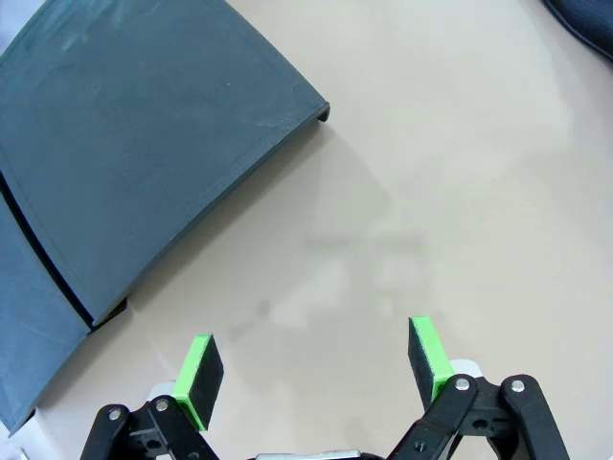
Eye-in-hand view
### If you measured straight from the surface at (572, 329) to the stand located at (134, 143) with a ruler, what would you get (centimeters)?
Best guess: 34.3 cm.

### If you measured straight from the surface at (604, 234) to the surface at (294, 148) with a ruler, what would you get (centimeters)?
Best guess: 26.5 cm.

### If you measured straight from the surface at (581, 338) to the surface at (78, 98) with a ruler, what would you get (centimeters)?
Best guess: 42.0 cm.

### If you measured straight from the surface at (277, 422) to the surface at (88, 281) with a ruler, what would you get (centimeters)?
Best guess: 17.3 cm.

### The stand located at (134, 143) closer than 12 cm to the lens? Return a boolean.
False

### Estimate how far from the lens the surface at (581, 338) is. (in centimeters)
Maybe 20.6 cm.

